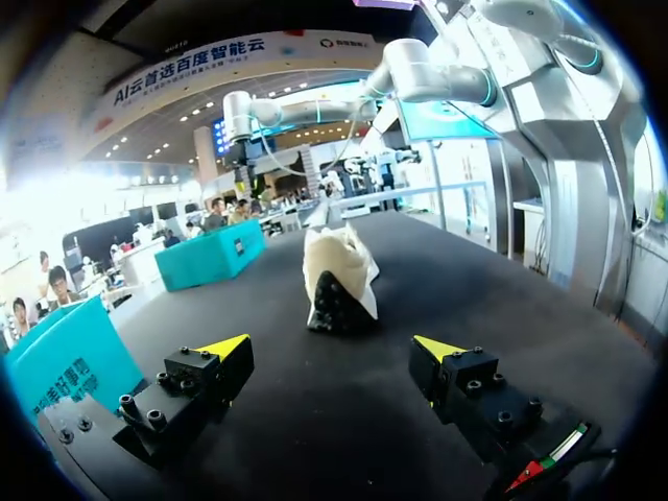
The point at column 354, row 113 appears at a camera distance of 75 cm.
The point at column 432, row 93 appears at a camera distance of 39 cm.
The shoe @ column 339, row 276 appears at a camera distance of 25 cm.
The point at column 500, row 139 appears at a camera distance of 131 cm.
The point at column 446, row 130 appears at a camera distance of 129 cm.
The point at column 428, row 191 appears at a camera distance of 203 cm.
